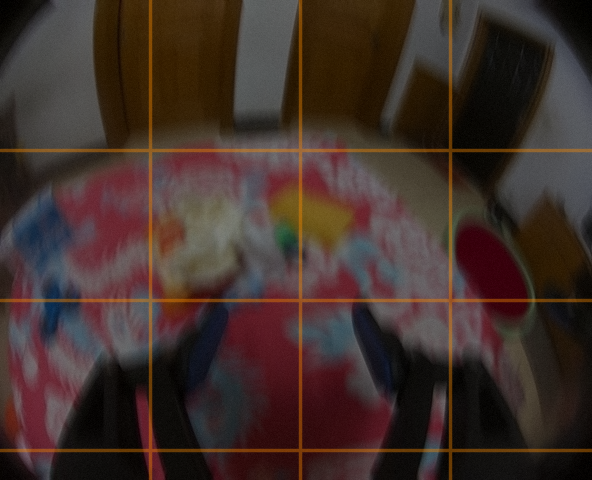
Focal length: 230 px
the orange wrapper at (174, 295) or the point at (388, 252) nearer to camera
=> the orange wrapper at (174, 295)
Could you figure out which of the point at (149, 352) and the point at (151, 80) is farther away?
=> the point at (151, 80)
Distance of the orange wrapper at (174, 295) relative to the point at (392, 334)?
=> 152 mm
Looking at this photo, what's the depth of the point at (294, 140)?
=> 377 mm
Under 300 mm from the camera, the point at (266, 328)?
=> yep
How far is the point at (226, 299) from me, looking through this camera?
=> 159 mm
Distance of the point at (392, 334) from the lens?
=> 83 mm
